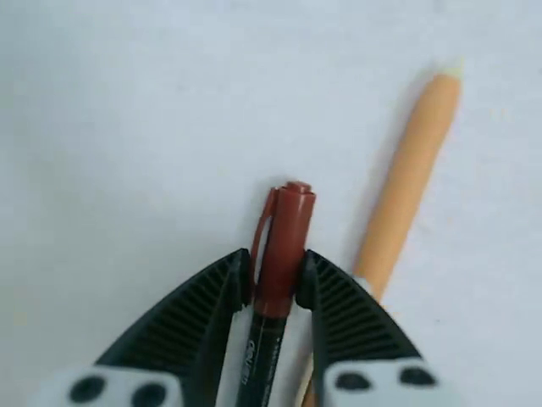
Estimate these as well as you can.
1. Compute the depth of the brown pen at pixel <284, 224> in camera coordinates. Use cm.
Approximately 13.1 cm.
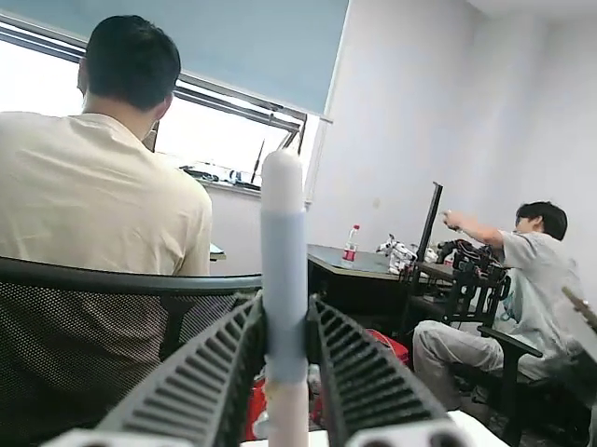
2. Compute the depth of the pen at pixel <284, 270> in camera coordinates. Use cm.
Approximately 12.0 cm.
